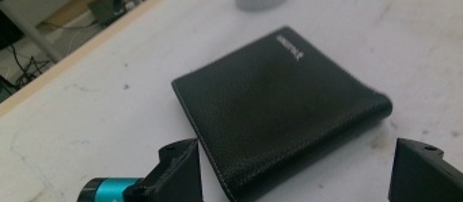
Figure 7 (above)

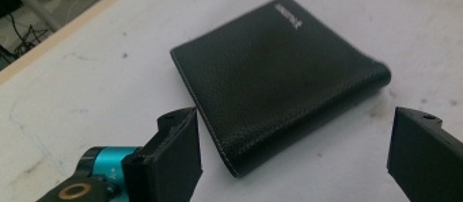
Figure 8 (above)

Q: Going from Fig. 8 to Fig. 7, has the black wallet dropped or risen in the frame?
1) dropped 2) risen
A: 1
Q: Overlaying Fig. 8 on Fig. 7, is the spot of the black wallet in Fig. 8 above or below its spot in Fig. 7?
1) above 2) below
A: 1
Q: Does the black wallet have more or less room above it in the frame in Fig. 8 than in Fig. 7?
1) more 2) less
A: 2
